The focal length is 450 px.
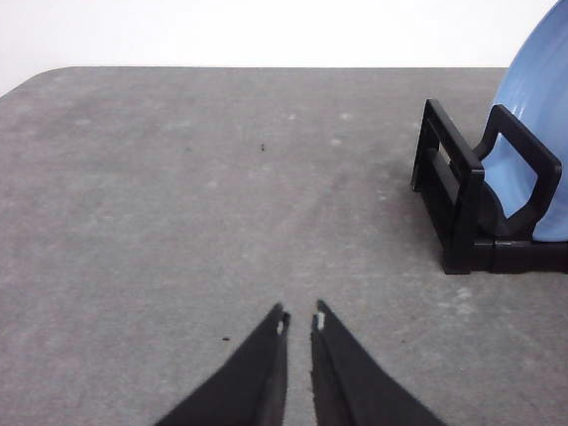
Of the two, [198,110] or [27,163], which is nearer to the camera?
[27,163]

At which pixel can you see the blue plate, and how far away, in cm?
(565, 120), 33.3 cm

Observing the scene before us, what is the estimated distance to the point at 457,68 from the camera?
69.1 cm

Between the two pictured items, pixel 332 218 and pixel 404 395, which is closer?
pixel 404 395

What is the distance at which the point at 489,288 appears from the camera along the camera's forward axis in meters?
0.291

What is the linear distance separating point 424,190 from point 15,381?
31.4 centimetres

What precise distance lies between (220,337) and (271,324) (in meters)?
0.161

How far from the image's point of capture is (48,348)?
26.0cm

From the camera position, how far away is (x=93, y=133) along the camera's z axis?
50.5 cm

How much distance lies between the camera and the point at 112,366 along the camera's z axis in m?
0.249

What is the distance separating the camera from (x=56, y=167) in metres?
0.440

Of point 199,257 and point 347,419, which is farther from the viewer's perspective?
point 199,257

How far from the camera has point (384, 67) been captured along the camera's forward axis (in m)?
0.700

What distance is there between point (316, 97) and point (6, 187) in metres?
0.367

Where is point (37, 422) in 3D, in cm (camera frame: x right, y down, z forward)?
(-11.8, 10.1, 22.2)

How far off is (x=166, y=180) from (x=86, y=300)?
0.500 feet

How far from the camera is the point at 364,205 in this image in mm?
376

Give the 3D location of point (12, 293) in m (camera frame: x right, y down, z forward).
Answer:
(-0.174, 0.052, 0.297)
